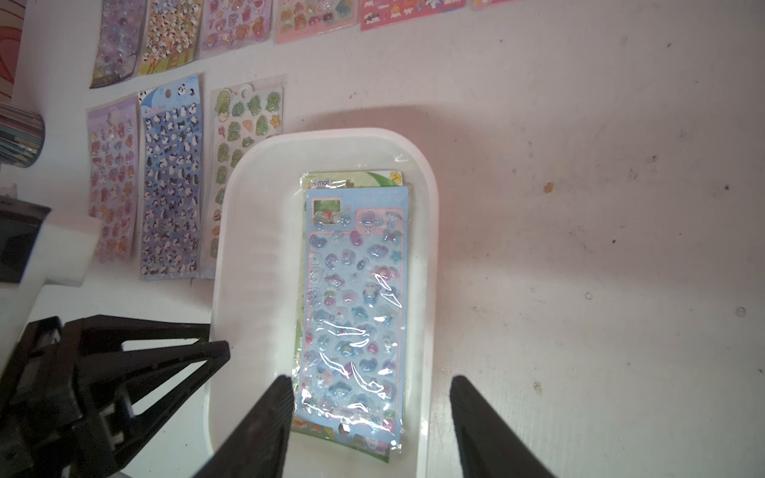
Prompt: What depth does the camera see the green-dinosaur sticker sheet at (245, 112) at?
A. 30.0 in
B. 18.7 in
C. 11.7 in
D. 48.0 in
Response: C

Prompt: Distance and direction, both horizontal and vertical, from the gripper's aim to the green-dinosaur sticker sheet?
A. left: 5.6 in, up: 2.9 in
B. right: 5.6 in, down: 2.9 in
C. right: 5.6 in, up: 2.9 in
D. left: 5.6 in, down: 2.9 in
Response: A

